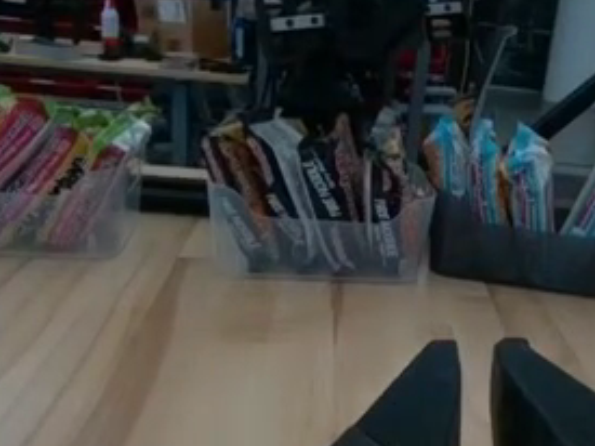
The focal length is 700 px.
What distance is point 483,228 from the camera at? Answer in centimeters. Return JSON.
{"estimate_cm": 61.8}
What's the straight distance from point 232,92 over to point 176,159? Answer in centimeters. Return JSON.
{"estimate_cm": 38.6}
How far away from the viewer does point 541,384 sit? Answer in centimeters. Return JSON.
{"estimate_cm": 8.3}
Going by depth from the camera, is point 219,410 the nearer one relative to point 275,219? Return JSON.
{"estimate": true}
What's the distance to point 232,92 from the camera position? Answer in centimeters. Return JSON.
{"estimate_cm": 304.1}
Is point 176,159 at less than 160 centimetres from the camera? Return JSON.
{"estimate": false}
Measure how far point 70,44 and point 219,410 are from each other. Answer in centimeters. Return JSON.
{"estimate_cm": 306.2}
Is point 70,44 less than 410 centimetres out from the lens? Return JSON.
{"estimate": true}
